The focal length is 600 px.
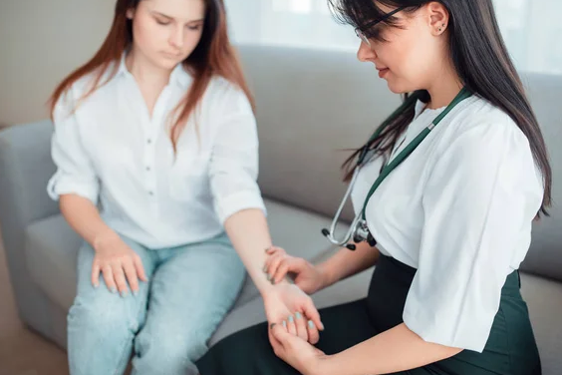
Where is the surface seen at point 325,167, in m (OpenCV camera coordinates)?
(0.13, -0.06, 1.73)

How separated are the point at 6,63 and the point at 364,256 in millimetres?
3338

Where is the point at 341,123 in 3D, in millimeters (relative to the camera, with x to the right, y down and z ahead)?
(172, -183, 1692)

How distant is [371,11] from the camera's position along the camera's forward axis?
2.83 feet

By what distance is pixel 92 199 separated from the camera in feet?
4.77

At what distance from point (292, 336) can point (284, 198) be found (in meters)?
0.91

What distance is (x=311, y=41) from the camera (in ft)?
7.23

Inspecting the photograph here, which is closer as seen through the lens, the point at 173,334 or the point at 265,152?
the point at 173,334

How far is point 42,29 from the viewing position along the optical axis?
3482 mm

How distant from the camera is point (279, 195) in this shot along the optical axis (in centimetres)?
189

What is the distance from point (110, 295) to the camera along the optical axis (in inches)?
49.3

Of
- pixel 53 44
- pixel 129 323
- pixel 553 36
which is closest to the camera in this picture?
pixel 129 323

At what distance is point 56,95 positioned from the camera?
1.45 m

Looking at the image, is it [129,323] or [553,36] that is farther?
[553,36]

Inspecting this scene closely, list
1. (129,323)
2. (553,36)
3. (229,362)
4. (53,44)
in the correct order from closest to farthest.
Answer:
(229,362)
(129,323)
(553,36)
(53,44)

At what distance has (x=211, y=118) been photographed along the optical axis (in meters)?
1.41

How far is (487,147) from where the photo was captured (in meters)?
0.78

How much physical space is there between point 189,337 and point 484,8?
0.80 metres

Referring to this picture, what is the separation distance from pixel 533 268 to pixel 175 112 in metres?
0.95

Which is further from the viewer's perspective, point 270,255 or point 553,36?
point 553,36

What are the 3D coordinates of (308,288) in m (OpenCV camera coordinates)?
(0.06, 0.21, 1.22)

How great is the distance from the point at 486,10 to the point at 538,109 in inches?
25.8

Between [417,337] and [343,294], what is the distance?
529 mm
